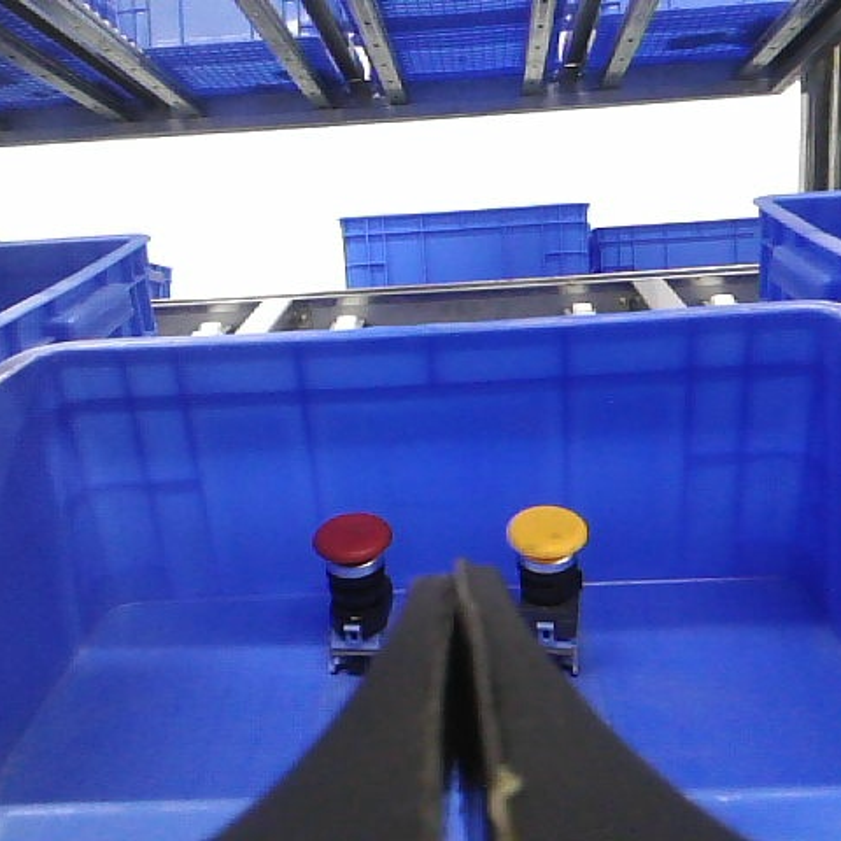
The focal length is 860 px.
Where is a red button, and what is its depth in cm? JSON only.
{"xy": [353, 545], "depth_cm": 42.1}
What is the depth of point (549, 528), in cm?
41.6
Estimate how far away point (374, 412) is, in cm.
46.0
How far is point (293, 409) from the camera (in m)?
0.461
